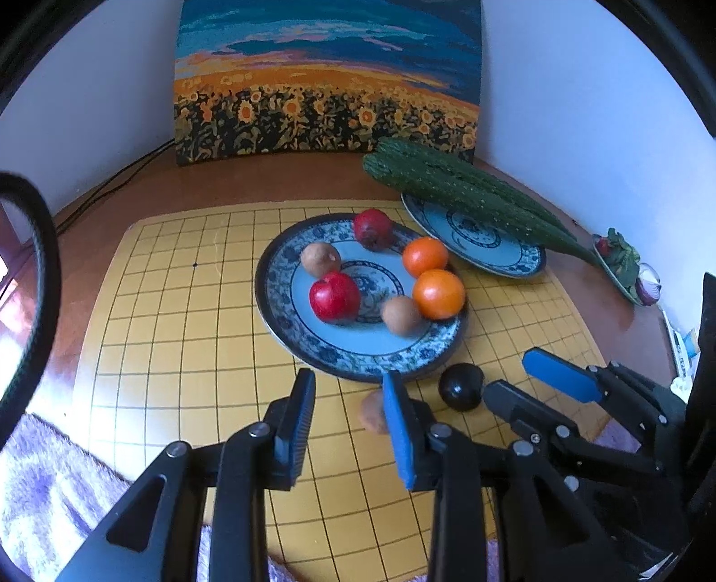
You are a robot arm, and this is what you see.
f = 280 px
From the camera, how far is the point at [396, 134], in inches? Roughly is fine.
15 inches or so.
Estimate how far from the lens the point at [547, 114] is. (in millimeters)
It's roughly 351 millimeters from the lens.
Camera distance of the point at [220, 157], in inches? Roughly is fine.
The depth is 12 inches.
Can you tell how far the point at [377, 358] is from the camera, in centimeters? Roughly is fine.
Estimated at 16 centimeters.
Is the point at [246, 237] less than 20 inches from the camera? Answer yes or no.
Yes
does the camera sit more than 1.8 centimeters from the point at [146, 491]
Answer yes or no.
Yes
